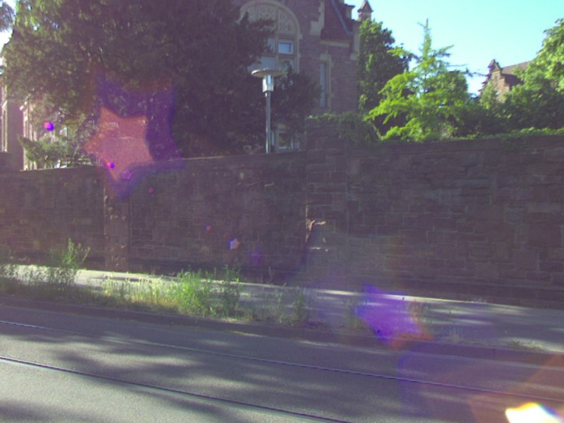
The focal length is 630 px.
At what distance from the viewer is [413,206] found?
1017cm

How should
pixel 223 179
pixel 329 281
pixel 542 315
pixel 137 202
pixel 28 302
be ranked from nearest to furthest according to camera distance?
pixel 542 315
pixel 28 302
pixel 329 281
pixel 223 179
pixel 137 202

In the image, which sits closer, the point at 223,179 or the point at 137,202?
the point at 223,179

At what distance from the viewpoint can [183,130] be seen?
61.3ft

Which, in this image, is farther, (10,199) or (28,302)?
(10,199)

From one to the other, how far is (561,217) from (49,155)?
55.5ft

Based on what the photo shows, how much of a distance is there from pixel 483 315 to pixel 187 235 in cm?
574

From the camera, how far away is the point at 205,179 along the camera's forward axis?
39.3ft

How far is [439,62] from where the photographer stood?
48.0 metres

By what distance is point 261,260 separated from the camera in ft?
37.4

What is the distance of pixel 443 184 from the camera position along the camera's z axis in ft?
32.5

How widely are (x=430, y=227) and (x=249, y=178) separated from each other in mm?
3262

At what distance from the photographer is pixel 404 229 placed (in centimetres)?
1023

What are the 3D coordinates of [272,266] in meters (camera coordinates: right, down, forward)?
(-0.20, 0.94, 11.33)

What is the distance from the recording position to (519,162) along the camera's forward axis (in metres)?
9.45

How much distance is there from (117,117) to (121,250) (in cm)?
827

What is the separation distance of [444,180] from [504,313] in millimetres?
2119

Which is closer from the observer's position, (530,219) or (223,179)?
(530,219)

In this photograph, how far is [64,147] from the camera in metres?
26.6

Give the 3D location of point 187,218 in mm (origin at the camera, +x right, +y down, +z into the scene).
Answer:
(-1856, 130, 12193)

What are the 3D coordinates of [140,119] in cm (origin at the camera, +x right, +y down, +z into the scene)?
(-462, -292, 2010)

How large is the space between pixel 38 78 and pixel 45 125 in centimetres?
348

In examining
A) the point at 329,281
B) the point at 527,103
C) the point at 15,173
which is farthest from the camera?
the point at 527,103
